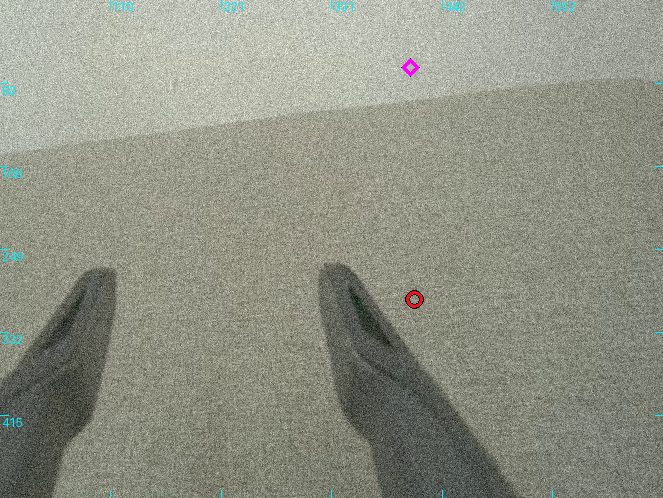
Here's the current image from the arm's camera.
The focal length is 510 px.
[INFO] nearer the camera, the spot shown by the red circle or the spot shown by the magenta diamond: The spot shown by the red circle
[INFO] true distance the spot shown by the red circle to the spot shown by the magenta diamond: 17.8 in
